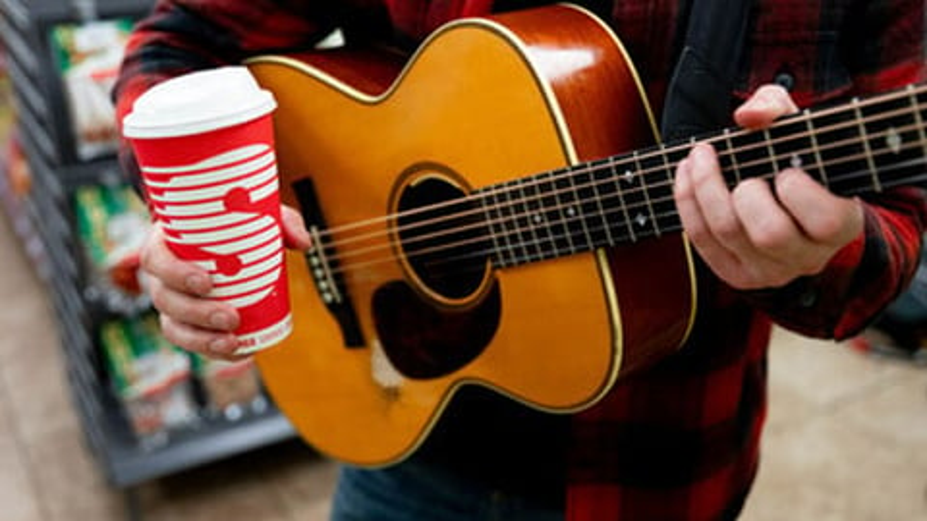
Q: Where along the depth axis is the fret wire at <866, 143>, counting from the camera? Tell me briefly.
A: I'd estimate 79.5 cm.
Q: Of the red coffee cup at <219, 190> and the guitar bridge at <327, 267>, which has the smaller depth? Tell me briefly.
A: Pretty sure it's the red coffee cup.
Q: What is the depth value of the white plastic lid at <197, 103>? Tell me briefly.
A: About 86.1 cm.
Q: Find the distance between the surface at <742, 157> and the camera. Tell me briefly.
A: 82.5 cm.
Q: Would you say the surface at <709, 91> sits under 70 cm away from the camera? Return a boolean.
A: false
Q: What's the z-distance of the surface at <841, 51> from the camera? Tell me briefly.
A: Close to 90.7 cm.
